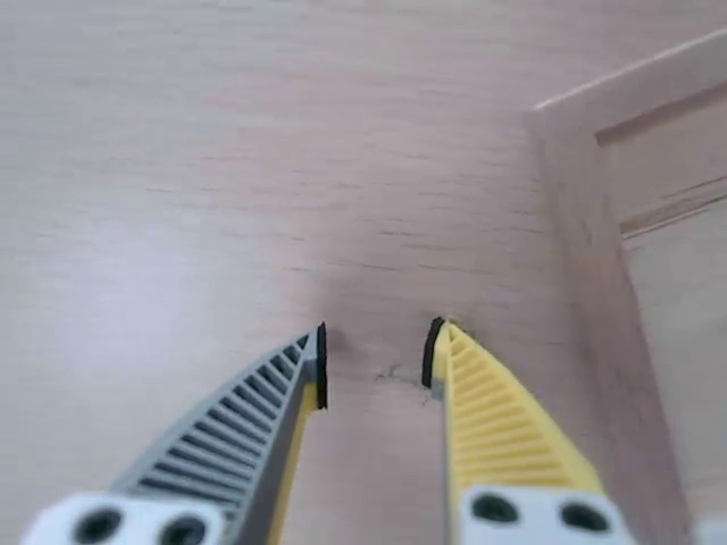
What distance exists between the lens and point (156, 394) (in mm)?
131

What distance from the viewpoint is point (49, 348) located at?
12.8 cm

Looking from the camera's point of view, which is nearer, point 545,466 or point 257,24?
point 545,466

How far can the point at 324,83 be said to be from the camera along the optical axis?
110 mm

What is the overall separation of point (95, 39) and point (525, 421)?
115 millimetres

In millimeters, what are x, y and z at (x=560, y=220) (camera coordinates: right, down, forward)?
(47, -10, 117)

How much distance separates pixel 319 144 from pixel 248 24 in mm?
28

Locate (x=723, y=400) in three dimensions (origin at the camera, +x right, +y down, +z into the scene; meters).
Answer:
(0.092, 0.033, 0.128)

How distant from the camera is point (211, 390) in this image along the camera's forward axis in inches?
5.10

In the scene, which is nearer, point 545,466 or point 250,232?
point 545,466

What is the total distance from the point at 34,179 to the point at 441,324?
9.8cm

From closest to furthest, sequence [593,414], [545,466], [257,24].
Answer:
1. [545,466]
2. [257,24]
3. [593,414]

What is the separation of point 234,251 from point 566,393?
0.09 m

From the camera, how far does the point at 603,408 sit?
12.9 cm

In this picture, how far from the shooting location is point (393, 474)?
136 millimetres

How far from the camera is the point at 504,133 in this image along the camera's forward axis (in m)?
0.11

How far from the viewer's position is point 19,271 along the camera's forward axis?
4.82 inches

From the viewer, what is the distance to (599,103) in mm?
110

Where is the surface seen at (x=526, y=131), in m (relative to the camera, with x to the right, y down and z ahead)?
(0.038, -0.029, 0.112)

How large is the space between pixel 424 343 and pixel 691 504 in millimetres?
86

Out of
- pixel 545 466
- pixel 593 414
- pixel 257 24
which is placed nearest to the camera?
pixel 545 466

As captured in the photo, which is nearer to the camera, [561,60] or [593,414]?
[561,60]

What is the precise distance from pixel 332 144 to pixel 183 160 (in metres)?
0.03
